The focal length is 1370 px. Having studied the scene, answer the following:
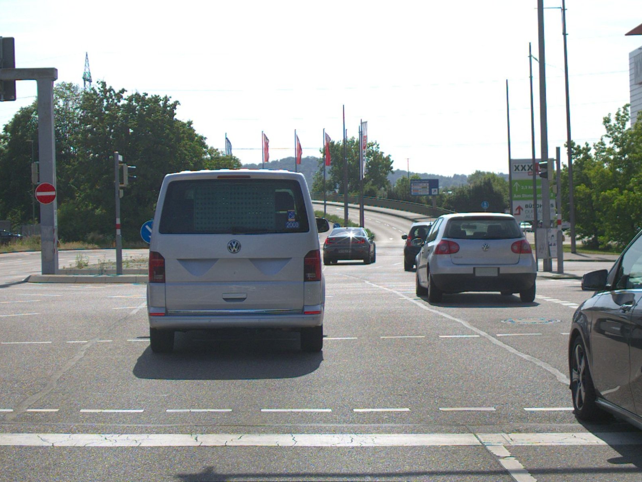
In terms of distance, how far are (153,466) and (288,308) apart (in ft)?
17.4

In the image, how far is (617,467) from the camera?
829cm

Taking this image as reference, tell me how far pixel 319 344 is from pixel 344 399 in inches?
119

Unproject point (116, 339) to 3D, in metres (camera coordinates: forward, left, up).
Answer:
(16.54, 2.46, -1.17)

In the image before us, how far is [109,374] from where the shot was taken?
1278cm

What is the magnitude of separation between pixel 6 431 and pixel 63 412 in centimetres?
89

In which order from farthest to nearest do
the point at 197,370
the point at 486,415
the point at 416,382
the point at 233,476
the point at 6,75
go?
1. the point at 6,75
2. the point at 197,370
3. the point at 416,382
4. the point at 486,415
5. the point at 233,476

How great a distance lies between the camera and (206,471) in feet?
26.9

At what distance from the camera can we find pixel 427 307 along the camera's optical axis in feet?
71.6

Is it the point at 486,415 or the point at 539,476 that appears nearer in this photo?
the point at 539,476

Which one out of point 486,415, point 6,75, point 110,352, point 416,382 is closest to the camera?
point 486,415

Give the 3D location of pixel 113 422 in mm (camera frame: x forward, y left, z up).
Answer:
(9963, 1509, -1309)

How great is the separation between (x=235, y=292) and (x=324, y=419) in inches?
140

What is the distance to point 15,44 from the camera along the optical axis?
129 feet

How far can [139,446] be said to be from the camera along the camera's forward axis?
355 inches

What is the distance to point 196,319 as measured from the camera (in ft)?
44.3

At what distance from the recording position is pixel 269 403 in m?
11.0

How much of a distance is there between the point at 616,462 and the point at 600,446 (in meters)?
0.65

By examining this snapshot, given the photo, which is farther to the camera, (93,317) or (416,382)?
(93,317)

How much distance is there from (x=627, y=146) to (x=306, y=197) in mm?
63267

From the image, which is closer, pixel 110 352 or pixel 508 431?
pixel 508 431

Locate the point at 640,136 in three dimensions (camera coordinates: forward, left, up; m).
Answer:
(61.43, -14.20, 4.62)

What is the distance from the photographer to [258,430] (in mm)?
9689
